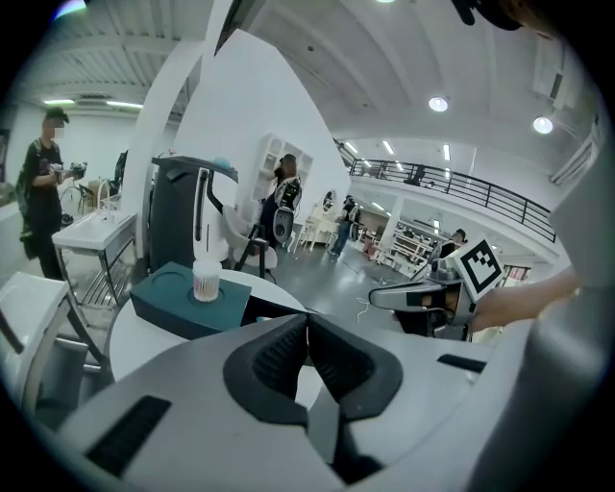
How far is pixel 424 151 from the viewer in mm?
5585

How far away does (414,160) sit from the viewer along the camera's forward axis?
6.363m

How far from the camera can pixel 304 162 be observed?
2699 millimetres

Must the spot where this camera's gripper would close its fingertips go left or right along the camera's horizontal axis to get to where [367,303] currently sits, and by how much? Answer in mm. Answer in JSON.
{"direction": "right", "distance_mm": 875}

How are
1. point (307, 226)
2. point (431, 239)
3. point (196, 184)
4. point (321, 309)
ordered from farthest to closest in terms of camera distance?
point (431, 239), point (307, 226), point (321, 309), point (196, 184)

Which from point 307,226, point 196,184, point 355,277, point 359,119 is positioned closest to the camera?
point 196,184

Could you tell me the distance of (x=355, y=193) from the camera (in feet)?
22.841

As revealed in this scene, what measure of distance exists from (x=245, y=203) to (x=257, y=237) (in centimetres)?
134.1

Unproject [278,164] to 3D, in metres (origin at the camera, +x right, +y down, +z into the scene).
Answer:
(-0.516, -1.402, 2.379)

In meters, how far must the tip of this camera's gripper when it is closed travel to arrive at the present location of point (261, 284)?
0.453

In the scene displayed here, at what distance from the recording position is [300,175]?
2759mm

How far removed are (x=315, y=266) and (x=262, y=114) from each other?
9.410 ft

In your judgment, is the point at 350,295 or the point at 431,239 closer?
the point at 350,295

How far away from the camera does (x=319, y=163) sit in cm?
308.5

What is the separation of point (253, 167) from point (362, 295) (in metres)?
2.819

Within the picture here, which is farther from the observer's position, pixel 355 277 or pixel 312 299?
pixel 355 277

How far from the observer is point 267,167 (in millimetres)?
2300

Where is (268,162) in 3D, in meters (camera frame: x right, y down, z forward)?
(-0.663, -1.388, 2.273)

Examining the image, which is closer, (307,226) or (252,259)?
(252,259)

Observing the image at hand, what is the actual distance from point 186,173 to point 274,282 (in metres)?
1.416

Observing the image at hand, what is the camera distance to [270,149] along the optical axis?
2.179 metres

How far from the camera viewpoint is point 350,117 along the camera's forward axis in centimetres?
592.1

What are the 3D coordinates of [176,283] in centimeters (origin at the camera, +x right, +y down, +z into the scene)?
(-30.2, 9.3, 26.3)

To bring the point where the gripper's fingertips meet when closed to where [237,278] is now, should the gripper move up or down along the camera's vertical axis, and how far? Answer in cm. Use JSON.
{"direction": "down", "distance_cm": 7.4}

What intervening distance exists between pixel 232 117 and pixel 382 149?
8811 mm

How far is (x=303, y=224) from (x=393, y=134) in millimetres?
7126

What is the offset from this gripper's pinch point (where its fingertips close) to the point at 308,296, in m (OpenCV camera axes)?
(0.011, 0.583, 1.586)
